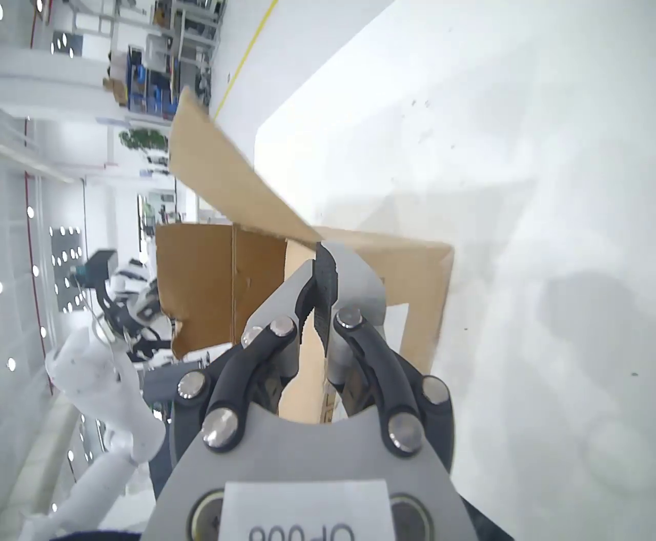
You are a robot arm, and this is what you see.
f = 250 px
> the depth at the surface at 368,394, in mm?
73
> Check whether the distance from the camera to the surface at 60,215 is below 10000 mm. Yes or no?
Yes
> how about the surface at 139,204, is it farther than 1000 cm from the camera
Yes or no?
No
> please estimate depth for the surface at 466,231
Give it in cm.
24.1
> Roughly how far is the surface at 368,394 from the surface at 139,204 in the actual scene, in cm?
740.4
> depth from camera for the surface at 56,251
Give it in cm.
541.7
